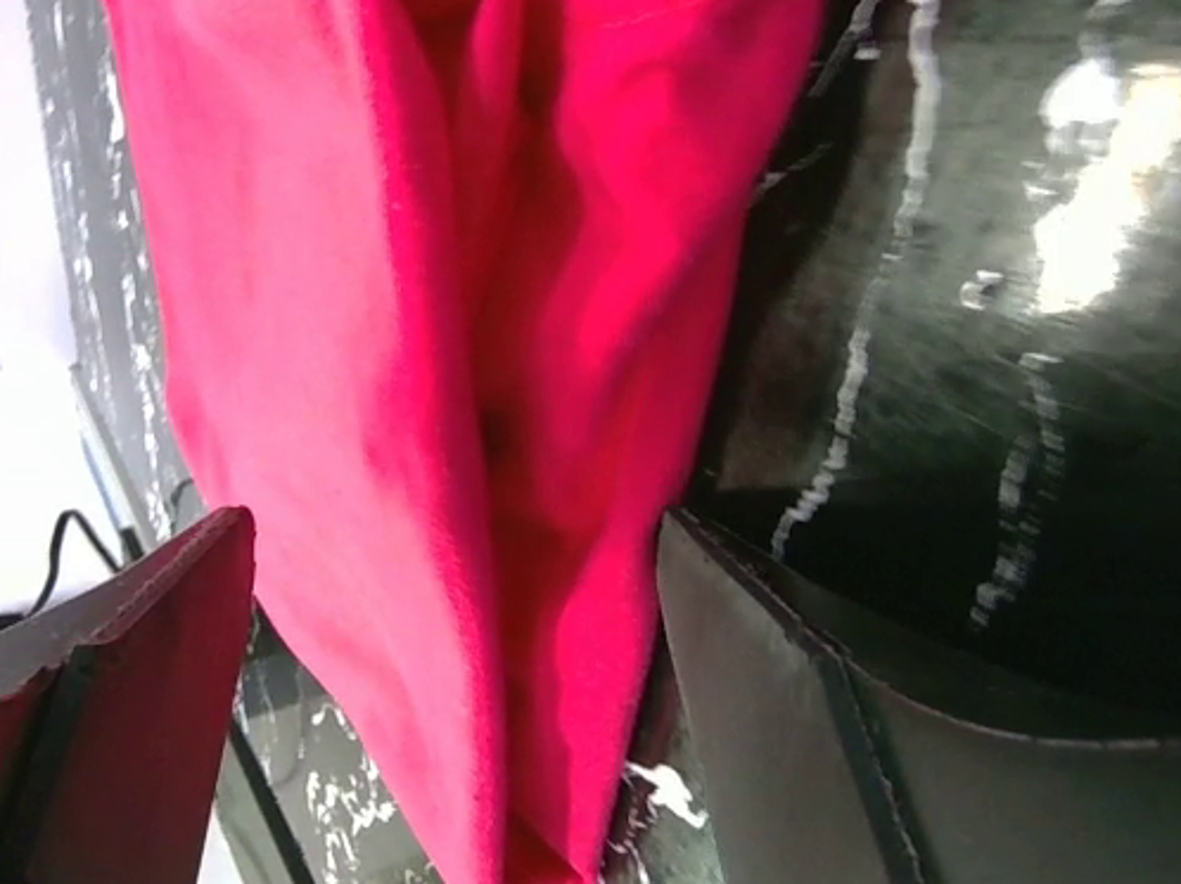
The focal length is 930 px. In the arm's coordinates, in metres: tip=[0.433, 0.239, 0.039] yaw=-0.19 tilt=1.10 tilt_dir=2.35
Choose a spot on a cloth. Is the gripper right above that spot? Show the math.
Cloth: at (461, 77)
Where the gripper would land: (456, 522)
Error right in the picture ≈ 0.013 m
Error up in the picture ≈ 0.068 m
Picture right, in the arm's axes = (cos(yaw), sin(yaw)) = (cos(-0.19), sin(-0.19)) = (0.982, -0.189)
Picture up, in the arm's axes = (-sin(yaw), cos(yaw)) = (0.189, 0.982)
Move = error right × picture right + error up × picture up = 0.013 × (0.982, -0.189) + 0.068 × (0.189, 0.982) = (0.026, 0.064) m
Target = tip + move = (0.433, 0.239) + (0.026, 0.064) = (0.459, 0.303) m
Distance to move = √(0.026² + 0.064²) = 0.069 m
Lined up (within 0.02 m)? 0.069 ≥ 0.02, so no
